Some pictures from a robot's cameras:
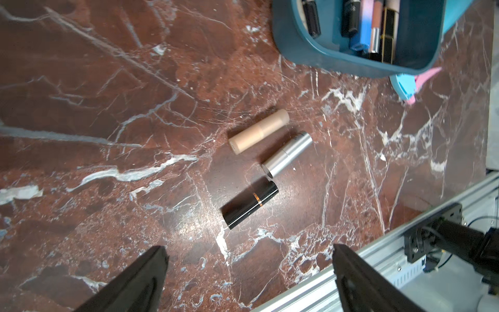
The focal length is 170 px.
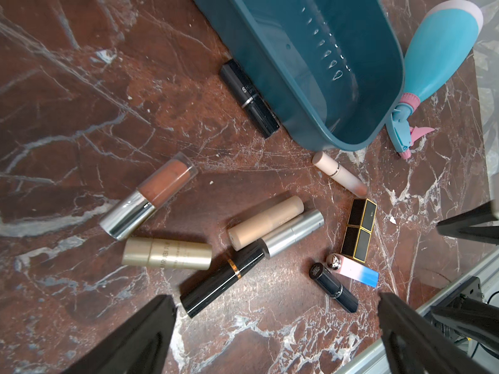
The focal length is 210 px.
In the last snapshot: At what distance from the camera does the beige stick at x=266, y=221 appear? 20.8 cm.
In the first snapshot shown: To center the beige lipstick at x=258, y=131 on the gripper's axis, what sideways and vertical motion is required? 1.3 cm right, 1.5 cm up.
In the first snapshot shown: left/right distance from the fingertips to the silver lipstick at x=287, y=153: 5.2 cm right.
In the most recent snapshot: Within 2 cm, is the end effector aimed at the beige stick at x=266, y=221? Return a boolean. False
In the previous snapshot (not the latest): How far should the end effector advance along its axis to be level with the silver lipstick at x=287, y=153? 14.4 cm.
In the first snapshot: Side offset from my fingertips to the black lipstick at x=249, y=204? 0.2 cm right.
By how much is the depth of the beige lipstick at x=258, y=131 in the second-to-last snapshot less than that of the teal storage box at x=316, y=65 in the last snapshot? 5.0 cm.
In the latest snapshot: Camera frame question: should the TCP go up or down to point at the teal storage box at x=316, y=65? Up.
